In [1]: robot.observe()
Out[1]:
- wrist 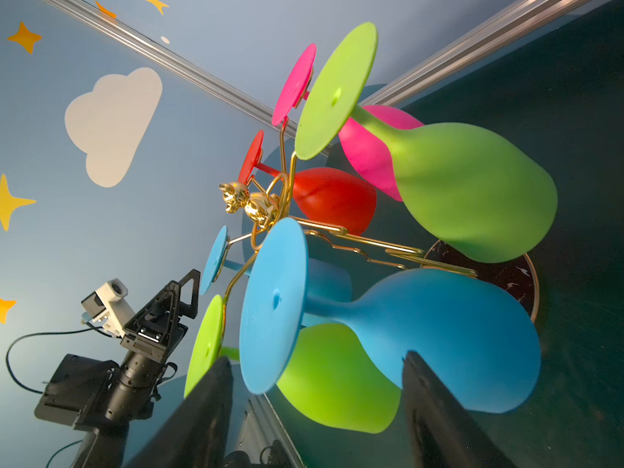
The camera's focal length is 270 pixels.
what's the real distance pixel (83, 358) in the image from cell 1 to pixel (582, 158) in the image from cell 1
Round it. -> 68 centimetres
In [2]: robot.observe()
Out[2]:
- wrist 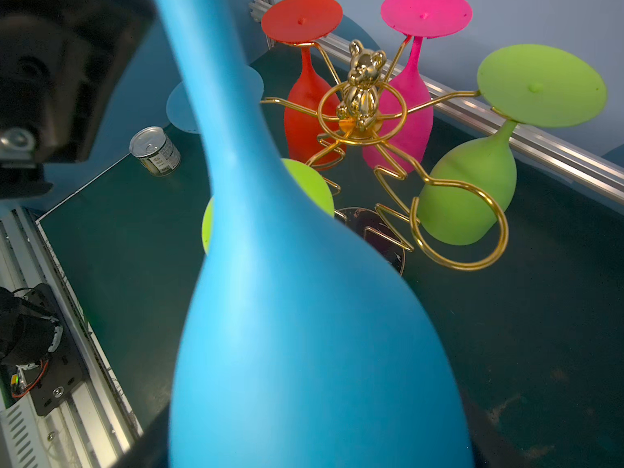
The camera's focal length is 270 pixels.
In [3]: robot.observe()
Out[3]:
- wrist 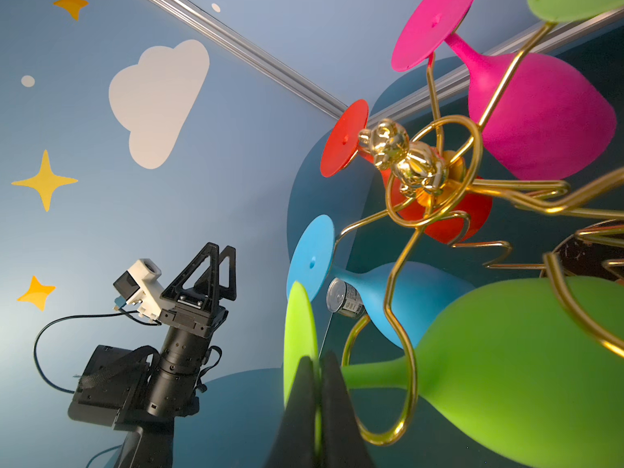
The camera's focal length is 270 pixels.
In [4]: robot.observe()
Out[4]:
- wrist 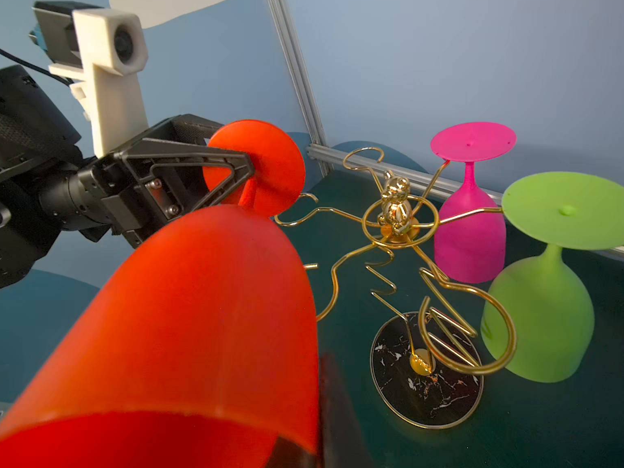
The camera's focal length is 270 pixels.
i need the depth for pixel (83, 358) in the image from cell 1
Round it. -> 40 centimetres
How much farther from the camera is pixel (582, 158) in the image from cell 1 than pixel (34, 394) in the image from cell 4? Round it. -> 25 centimetres
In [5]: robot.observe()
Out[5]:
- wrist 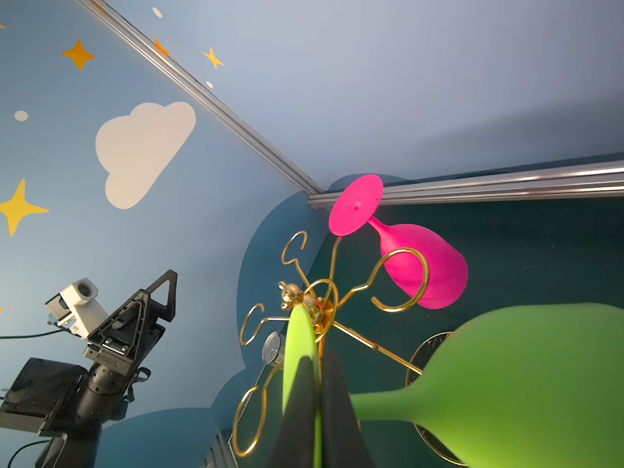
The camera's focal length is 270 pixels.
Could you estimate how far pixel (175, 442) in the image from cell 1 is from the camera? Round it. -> 6 centimetres
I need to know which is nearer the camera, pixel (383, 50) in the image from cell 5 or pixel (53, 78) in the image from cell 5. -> pixel (383, 50) in the image from cell 5
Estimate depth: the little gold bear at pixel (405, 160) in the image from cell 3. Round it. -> 15 centimetres
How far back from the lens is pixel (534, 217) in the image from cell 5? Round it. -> 45 centimetres
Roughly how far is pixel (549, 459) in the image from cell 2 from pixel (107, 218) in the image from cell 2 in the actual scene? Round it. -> 77 centimetres
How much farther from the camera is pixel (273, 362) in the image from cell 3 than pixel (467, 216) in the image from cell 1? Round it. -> 59 centimetres
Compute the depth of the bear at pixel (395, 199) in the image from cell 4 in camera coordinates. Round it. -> 23 centimetres
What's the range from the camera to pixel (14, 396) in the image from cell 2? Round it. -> 43 centimetres
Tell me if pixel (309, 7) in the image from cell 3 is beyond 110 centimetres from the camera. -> no
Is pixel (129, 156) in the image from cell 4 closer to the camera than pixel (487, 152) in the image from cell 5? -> yes
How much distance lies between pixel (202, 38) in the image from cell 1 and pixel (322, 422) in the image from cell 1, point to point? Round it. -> 73 centimetres
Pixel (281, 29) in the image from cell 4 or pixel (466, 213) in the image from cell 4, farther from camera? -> pixel (281, 29) in the image from cell 4
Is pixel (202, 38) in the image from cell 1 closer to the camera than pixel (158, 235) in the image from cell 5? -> yes
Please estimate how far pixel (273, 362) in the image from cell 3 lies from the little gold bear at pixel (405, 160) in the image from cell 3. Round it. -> 73 centimetres
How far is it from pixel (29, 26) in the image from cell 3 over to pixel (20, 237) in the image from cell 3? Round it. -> 40 centimetres
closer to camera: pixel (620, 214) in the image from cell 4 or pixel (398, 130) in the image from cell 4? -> pixel (620, 214) in the image from cell 4
